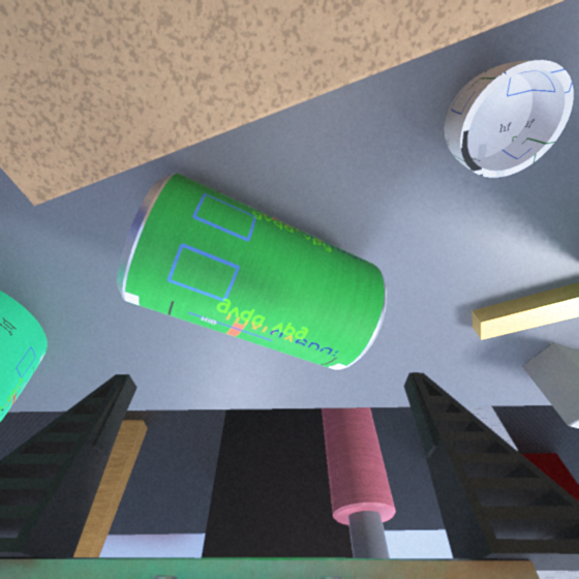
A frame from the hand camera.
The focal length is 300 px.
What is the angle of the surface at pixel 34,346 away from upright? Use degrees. 6
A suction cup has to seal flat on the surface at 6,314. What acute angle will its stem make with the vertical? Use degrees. 84
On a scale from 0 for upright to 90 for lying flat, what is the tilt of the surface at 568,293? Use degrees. 0
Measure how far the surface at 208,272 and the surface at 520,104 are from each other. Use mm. 161
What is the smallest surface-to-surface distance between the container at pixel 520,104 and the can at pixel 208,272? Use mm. 62
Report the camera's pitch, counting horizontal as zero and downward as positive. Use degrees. 53
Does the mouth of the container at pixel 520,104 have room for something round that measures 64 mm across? No.
